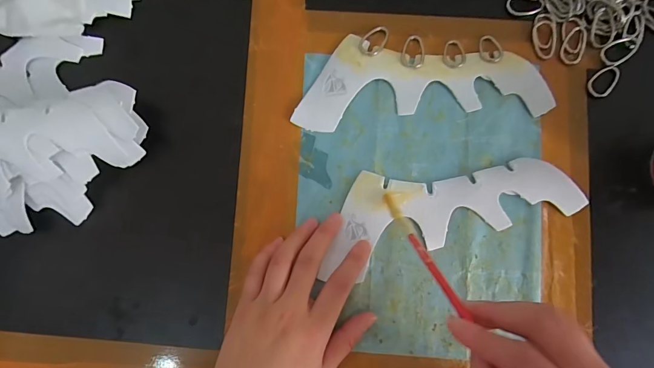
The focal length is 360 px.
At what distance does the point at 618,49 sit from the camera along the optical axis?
32.1cm

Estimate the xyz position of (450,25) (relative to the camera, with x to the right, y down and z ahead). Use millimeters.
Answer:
(112, -145, 325)

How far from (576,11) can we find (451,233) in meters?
0.23

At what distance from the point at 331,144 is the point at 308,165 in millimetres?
27

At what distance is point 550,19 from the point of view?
32.2cm

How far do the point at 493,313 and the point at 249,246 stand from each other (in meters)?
0.18

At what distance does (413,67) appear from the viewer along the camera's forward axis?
313 mm

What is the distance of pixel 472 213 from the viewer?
0.979ft

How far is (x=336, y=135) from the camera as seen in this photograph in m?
0.31

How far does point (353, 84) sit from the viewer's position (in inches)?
12.27

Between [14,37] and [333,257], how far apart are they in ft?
1.12

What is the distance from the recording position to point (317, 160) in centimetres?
30.7

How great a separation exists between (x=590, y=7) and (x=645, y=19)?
52 millimetres

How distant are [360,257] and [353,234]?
2.4 centimetres

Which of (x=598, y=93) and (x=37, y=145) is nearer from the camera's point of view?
(x=37, y=145)

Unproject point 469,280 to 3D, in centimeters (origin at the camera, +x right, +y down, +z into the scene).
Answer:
(11.7, 8.0, 29.4)

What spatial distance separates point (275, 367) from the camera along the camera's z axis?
24.6 cm

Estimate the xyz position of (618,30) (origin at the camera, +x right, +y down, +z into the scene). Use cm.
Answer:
(26.0, -13.7, 31.7)

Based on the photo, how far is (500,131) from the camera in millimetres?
310

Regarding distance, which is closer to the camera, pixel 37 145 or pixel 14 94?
pixel 37 145
